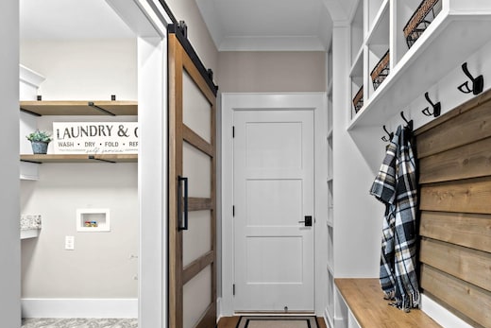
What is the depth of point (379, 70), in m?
2.121
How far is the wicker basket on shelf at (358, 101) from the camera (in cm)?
282.4
